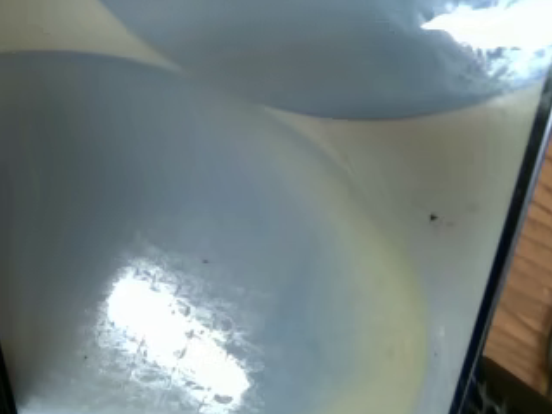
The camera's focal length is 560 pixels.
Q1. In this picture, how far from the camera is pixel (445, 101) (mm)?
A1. 67 millimetres.

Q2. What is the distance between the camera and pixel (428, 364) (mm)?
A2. 87 millimetres.

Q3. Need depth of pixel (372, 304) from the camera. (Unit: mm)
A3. 81 millimetres.

